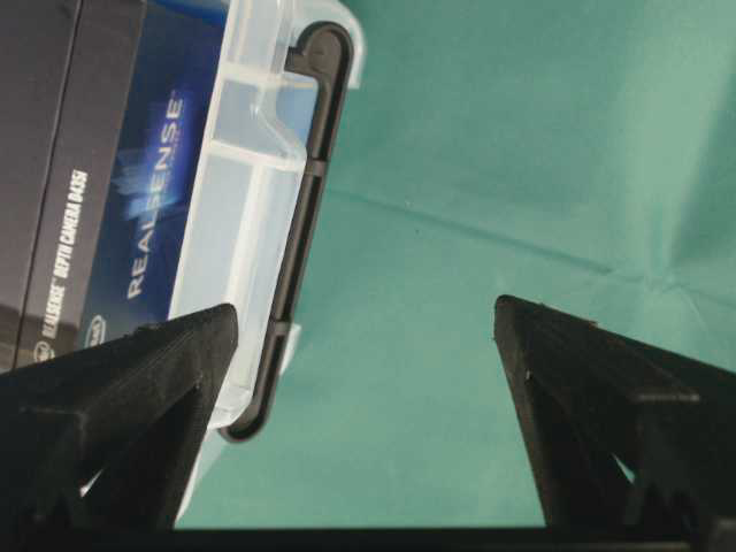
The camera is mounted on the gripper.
Input: What distance separates the spot at (60, 273) from the camera, in cm? A rough figure will do. Format: JSON
Output: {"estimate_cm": 26}
Input: Is the camera more than 80 cm away from the spot at (466, 345)? Format: JSON
Output: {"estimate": false}
Input: The spot at (70, 198) closer than 10 cm to the lens? Format: JSON
Output: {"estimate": false}
Input: is the spot at (185, 37) closer than 50 cm to the camera
Format: JSON
Output: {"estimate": true}
Input: How far is the spot at (60, 273) away from the spot at (119, 411), in cm? A rough figure will do. Format: JSON
Output: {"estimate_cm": 18}
Input: Order the spot at (119, 411) and the spot at (468, 23) by distance to the camera: which is closest? Format: JSON
Output: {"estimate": "spot at (119, 411)"}
Input: What's the camera depth reading for the spot at (70, 444), in cm? A rough figure will do. Format: JSON
Output: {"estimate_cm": 8}
Input: Say how far the spot at (70, 444) is from the spot at (466, 345). (Unit: cm) A rough figure will do. Format: JSON
Output: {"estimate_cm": 31}
